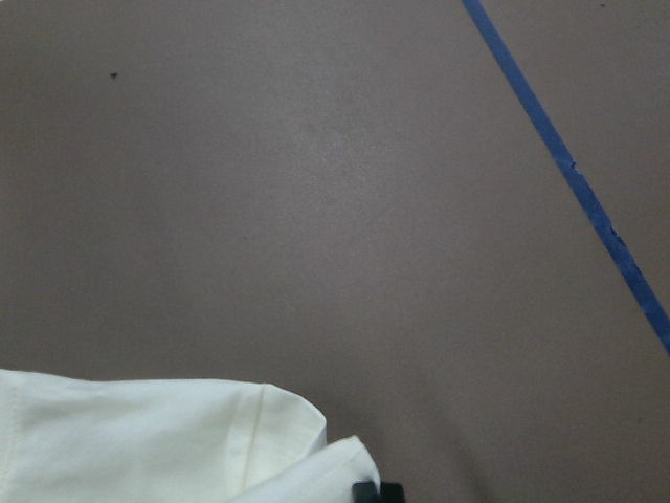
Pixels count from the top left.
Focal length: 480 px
the surface at (205,346) or the surface at (121,62) in front ... the surface at (205,346)
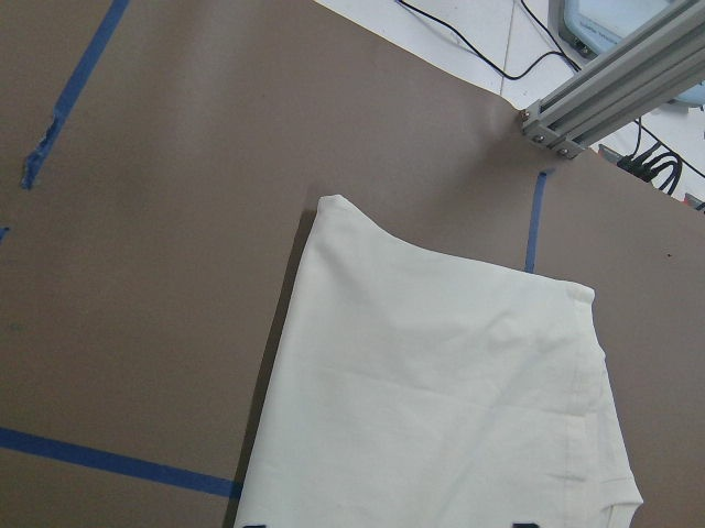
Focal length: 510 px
the surface at (372,354) or the surface at (232,435) in front ... the surface at (232,435)
